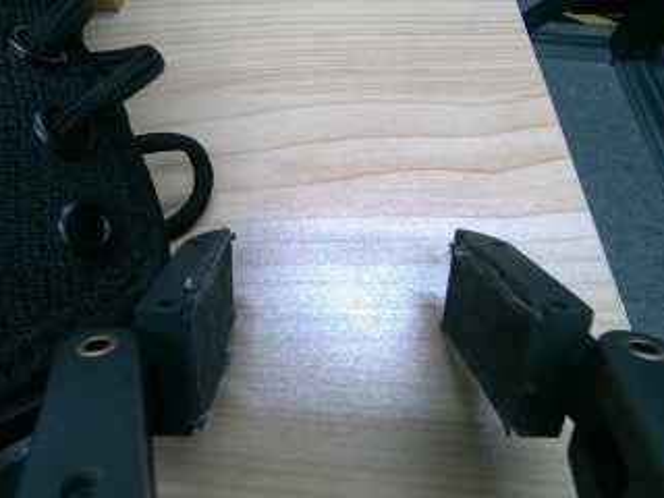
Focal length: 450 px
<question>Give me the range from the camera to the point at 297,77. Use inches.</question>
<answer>~6.3 in</answer>
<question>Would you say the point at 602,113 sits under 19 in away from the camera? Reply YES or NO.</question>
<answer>NO</answer>
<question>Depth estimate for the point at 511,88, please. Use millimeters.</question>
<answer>~161 mm</answer>
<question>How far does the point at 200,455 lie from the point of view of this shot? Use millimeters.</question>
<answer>~106 mm</answer>
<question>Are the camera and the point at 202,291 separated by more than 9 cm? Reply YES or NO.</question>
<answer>NO</answer>
